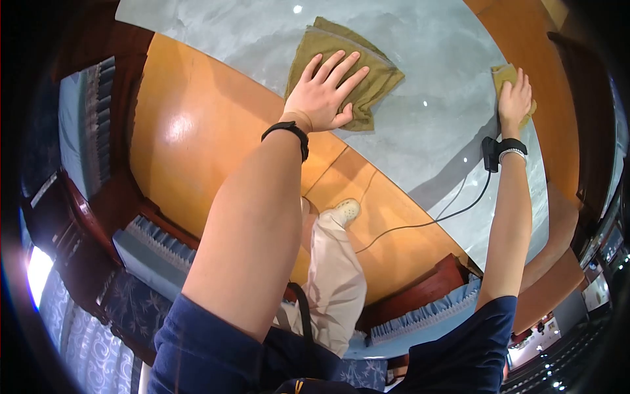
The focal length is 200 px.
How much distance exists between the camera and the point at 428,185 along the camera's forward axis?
40.0 cm

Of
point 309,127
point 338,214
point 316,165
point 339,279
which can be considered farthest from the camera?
point 338,214

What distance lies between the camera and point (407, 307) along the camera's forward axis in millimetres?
1326

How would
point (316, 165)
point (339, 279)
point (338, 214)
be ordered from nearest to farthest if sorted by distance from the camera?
point (339, 279), point (316, 165), point (338, 214)

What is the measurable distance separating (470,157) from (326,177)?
642 millimetres

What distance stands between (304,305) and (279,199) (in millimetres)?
475

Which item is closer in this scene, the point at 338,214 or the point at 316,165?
the point at 316,165

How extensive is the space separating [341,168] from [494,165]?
0.650 metres

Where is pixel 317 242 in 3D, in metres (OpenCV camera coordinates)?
(-0.050, 0.171, 0.882)

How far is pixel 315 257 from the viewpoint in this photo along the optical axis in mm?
841

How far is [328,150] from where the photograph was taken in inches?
31.85

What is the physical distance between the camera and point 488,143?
0.965ft

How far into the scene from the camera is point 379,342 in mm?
1291

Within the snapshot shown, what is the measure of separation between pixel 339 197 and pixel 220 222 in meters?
0.878

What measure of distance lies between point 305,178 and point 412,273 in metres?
1.098

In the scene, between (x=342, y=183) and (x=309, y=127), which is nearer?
(x=309, y=127)

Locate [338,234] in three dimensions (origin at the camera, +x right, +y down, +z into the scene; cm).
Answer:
(4.1, 13.7, 89.2)

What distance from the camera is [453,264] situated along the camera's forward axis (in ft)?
3.963

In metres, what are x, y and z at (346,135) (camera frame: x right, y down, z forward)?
(0.030, -0.120, 0.344)

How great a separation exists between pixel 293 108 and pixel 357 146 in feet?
0.434

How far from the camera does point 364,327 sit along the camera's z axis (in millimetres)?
1455

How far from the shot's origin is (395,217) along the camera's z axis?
3.438 feet

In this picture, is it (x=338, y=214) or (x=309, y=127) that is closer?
(x=309, y=127)
